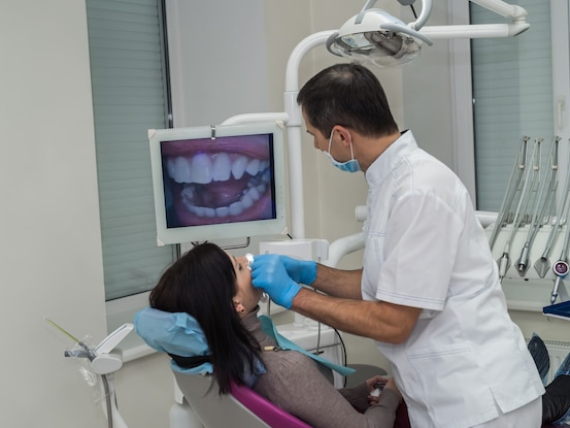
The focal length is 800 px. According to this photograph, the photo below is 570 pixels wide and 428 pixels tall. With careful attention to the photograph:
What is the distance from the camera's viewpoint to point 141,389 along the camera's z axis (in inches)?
100

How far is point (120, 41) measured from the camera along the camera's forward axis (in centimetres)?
283

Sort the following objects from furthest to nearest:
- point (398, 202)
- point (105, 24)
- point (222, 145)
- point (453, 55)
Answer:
point (453, 55)
point (105, 24)
point (222, 145)
point (398, 202)

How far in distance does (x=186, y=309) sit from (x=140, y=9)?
1.64 meters

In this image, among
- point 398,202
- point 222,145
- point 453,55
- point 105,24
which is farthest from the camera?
point 453,55

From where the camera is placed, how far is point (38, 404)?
7.06 ft

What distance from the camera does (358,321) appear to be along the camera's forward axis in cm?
157

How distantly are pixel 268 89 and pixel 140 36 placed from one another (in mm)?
521

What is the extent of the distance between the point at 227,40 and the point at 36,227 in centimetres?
113

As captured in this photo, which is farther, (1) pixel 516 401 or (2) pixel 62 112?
(2) pixel 62 112

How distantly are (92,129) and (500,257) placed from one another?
4.38ft

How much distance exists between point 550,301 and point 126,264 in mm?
1436

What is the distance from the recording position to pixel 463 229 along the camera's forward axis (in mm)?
1561

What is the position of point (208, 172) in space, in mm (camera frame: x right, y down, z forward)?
(-197, -107, 2070)

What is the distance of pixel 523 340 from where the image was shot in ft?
5.50

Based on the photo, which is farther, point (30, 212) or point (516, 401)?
point (30, 212)

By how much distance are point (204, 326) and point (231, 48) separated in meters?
1.55

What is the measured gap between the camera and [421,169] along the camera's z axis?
1568mm

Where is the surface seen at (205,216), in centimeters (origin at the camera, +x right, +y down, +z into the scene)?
(-21, 1, 209)

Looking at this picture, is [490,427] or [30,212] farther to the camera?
[30,212]

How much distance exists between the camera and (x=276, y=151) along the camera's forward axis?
212 cm

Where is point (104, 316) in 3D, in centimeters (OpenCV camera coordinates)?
(-53, 30, 233)

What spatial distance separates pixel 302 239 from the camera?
88.0 inches
